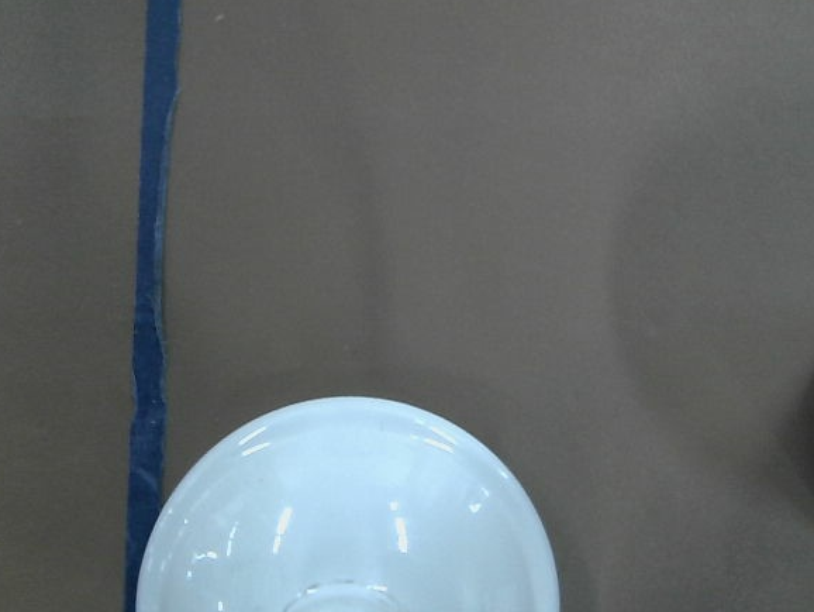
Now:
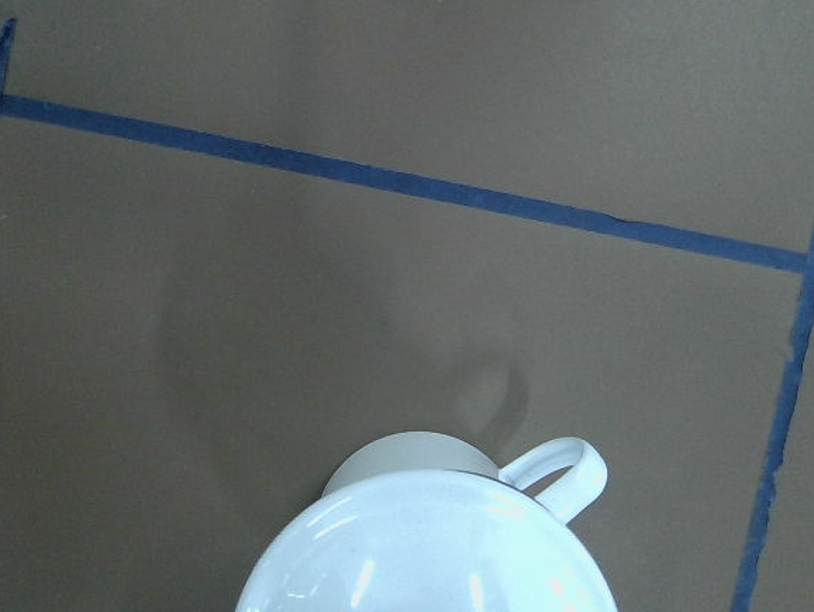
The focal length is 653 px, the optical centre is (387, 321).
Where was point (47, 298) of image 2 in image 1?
[311, 138]
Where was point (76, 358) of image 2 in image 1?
[375, 232]
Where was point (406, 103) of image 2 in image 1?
out of view
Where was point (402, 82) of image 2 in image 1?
out of view
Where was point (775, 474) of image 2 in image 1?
out of view
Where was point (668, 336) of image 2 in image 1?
out of view
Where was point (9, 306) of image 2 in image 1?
[249, 163]
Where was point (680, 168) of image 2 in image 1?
out of view
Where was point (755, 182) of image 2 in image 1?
out of view
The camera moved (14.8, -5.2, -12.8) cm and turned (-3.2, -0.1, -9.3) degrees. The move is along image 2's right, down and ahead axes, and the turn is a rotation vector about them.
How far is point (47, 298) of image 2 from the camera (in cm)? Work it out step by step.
In image 1: (311, 138)
Lens distortion: small
Without the rotation = (311, 138) rotated by (3.2, 0.1, 9.3) degrees = (345, 88)
Parallax in x = 345 - 47 = 298 px
Pixels from centre = 345 - 387 = -42 px
Depth = (focal length * move right - pixels from centre * move ahead) / parallax = (653 * 14.8 - (-42) * (-12.8)) / 298 = (9664.4 - 537.6) / 298 = 9126.8 / 298 = 30.6 cm
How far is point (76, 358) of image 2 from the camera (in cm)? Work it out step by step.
In image 1: (375, 232)
Lens distortion: small
Without the rotation = (375, 232) rotated by (3.2, 0.1, 9.3) degrees = (394, 194)
Parallax in x = 394 - 76 = 318 px
Pixels from centre = 394 - 387 = 7 px
Depth = (focal length * move right - pixels from centre * move ahead) / parallax = (653 * 14.8 - 7 * (-12.8)) / 318 = (9664.4 - (-89.6)) / 318 = 9754 / 318 = 30.7 cm
